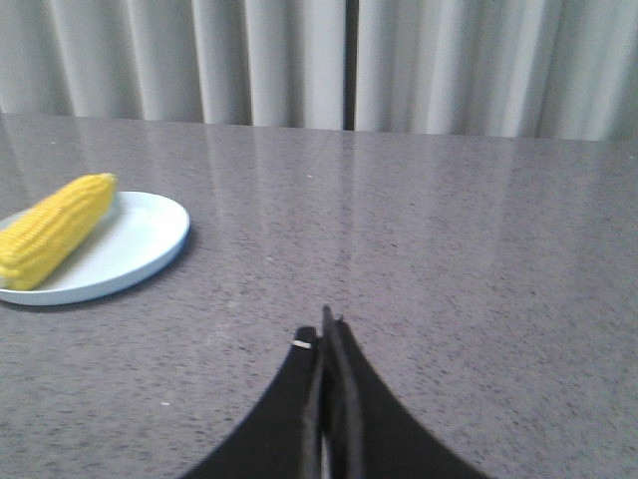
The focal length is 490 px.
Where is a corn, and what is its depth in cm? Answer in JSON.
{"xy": [43, 237], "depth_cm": 40.7}
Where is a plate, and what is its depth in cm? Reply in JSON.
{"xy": [138, 237], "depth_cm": 47.8}
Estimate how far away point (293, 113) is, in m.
0.839
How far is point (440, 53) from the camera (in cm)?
72.1
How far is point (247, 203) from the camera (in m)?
0.552
